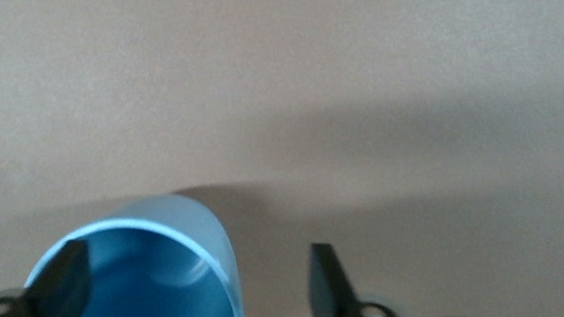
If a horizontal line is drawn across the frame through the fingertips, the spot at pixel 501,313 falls below it.
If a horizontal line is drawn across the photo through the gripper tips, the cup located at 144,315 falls below it.
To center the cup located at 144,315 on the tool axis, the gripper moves 31 mm left and 47 mm down.
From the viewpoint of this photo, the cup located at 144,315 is 223 mm away.
